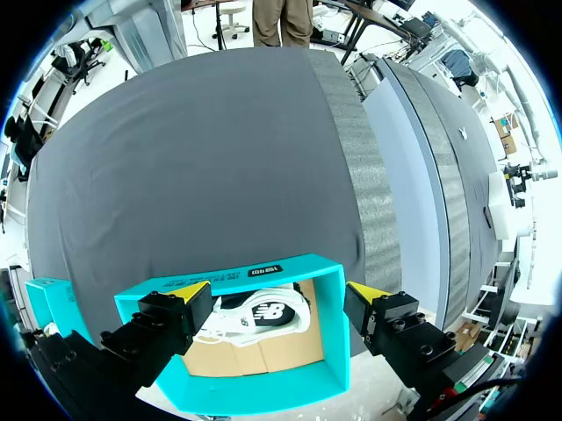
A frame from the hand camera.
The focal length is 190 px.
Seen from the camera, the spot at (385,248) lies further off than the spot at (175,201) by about 6.2 cm.
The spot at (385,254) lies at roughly 41.2 cm from the camera.
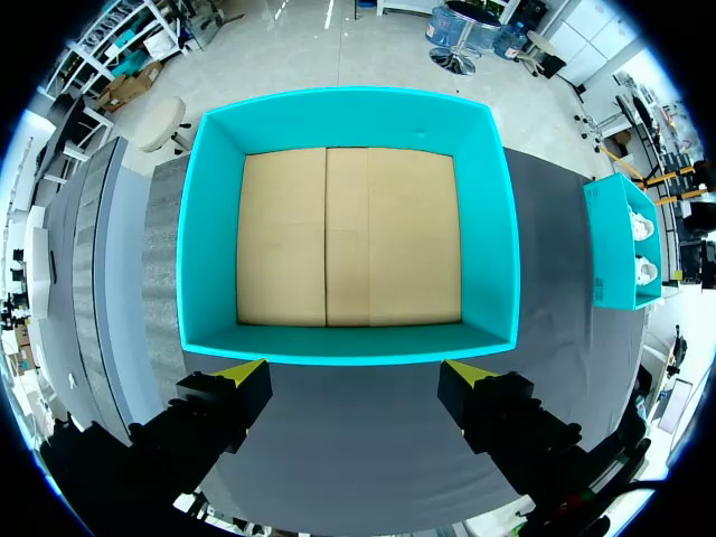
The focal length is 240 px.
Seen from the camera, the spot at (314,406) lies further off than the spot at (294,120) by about 8.2 cm.
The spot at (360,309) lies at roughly 33.8 cm from the camera.
